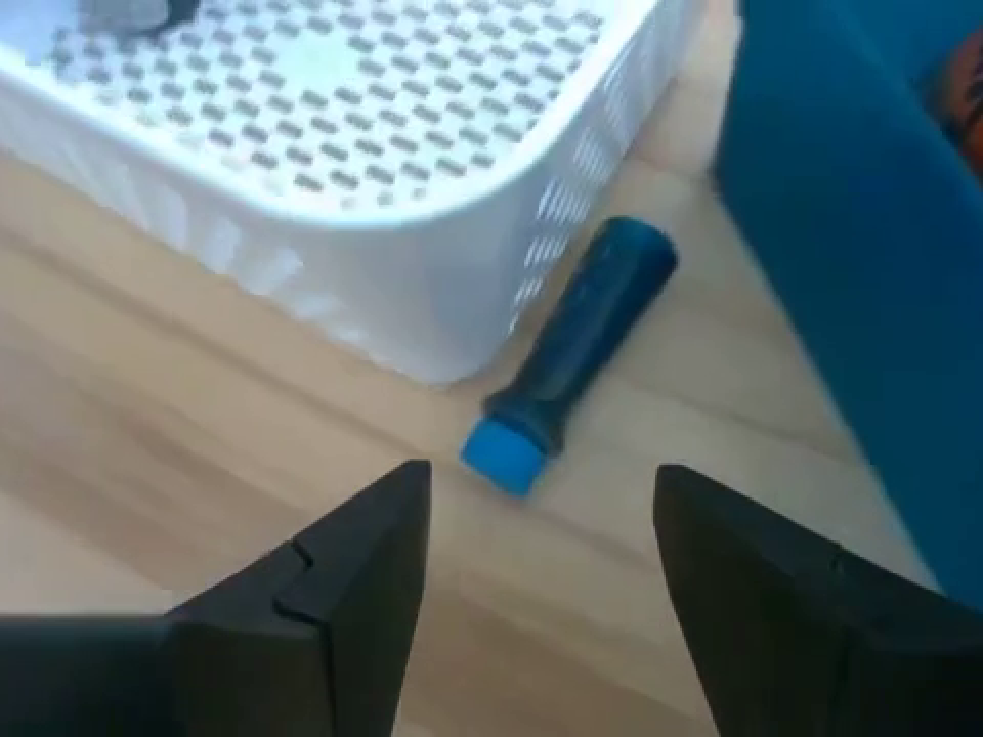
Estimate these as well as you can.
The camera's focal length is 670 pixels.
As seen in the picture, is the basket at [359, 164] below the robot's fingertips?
no
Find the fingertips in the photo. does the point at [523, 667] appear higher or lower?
lower
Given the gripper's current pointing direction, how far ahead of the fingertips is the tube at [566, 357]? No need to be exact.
4 cm
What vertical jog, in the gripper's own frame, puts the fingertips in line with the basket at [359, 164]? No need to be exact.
up by 5 cm
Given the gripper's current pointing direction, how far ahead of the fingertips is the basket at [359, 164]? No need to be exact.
8 cm
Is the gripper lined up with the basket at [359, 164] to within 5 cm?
no
